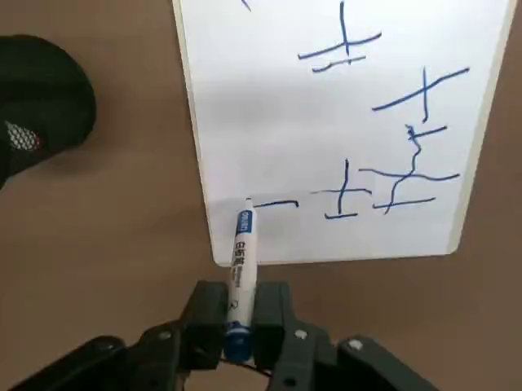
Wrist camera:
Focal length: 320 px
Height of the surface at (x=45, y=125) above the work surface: 55 mm
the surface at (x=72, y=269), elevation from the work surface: 0 mm
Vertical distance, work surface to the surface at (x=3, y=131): 91 mm
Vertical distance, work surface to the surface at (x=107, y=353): 179 mm
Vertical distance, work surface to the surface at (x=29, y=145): 73 mm
